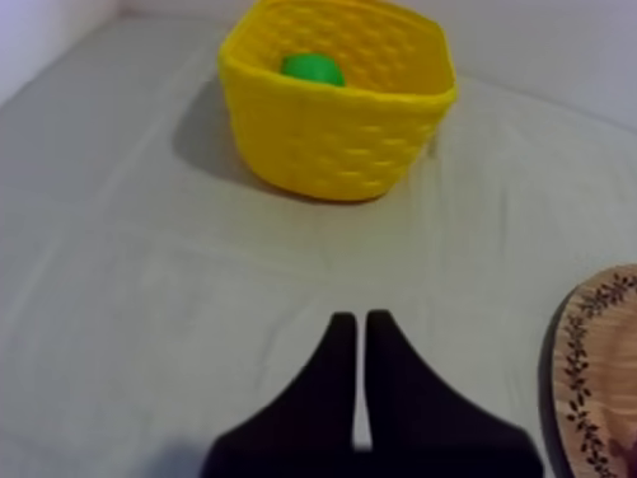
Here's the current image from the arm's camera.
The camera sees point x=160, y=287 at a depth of 0.343 m.
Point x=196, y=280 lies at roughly 0.353 m from the camera.
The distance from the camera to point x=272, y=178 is 0.417 m.
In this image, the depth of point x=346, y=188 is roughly 0.414 m.
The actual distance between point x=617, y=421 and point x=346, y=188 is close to 0.289 m.
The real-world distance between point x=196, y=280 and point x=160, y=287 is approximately 0.027 m.
